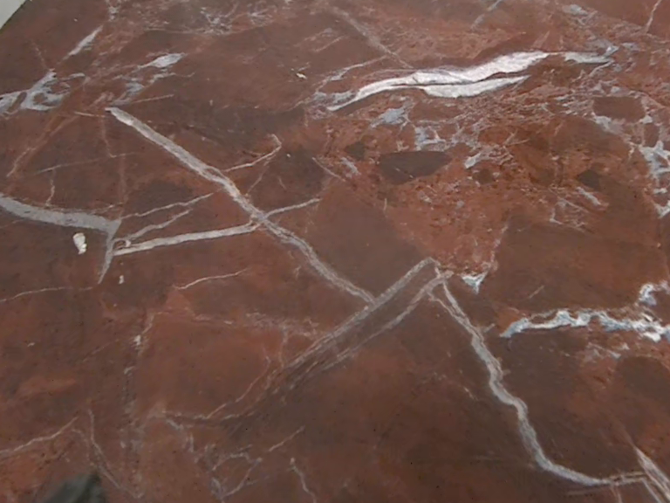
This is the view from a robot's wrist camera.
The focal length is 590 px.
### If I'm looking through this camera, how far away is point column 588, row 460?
16.4 cm.

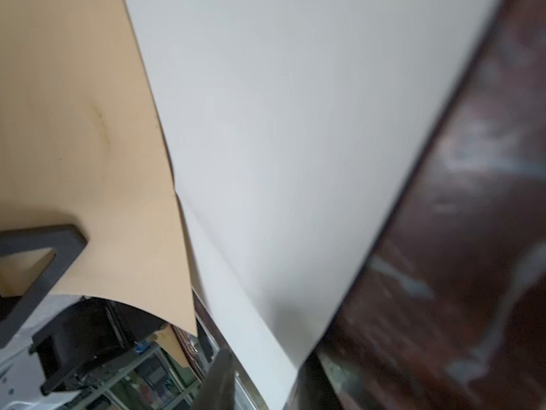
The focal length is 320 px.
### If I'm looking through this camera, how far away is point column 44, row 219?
17.8 cm.

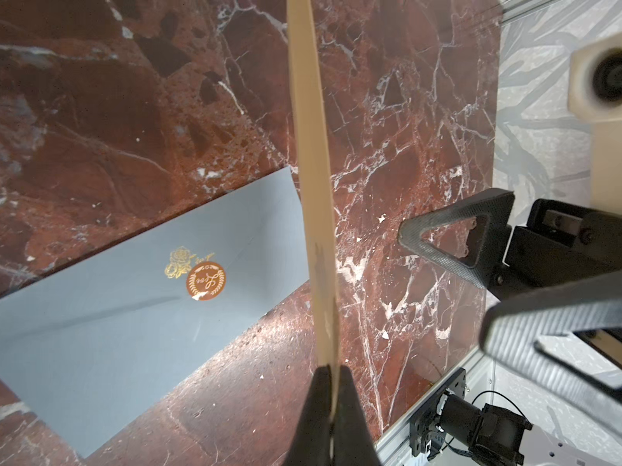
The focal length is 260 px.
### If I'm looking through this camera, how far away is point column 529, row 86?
56.5 cm.

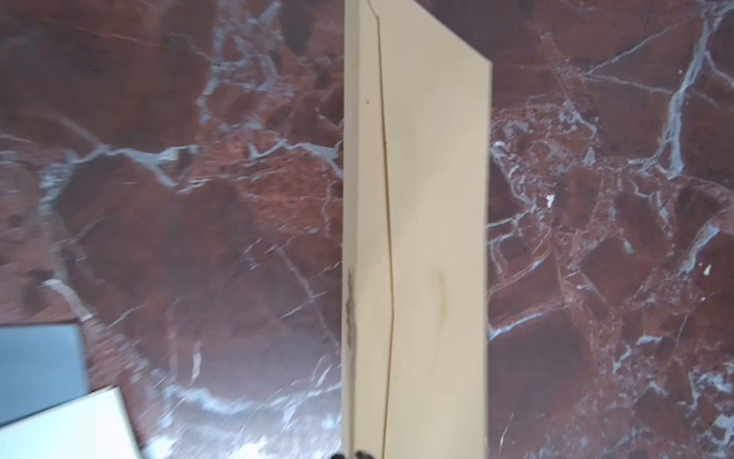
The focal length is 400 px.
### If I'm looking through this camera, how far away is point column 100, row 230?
20.0 cm.

